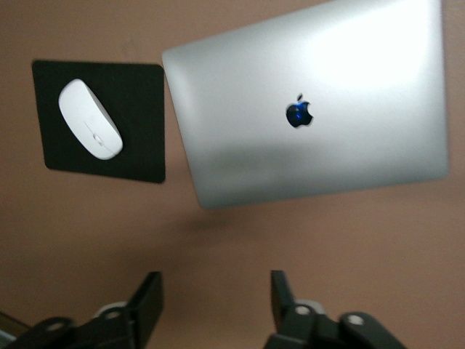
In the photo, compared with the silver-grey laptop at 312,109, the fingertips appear lower.
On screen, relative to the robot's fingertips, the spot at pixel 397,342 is lower.
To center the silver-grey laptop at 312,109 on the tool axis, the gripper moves 0.10 m right and 0.13 m up.
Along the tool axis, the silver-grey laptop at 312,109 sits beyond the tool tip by 0.17 m.
